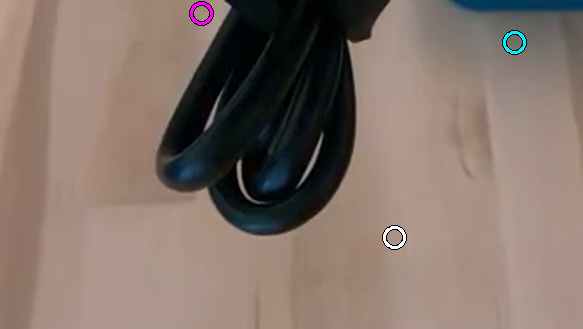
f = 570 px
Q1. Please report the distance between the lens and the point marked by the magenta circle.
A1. About 29.6 cm

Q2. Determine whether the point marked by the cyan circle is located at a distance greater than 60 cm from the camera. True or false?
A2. False

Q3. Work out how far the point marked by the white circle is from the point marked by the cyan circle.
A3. About 11.6 cm

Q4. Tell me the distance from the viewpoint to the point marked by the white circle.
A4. About 25.0 cm

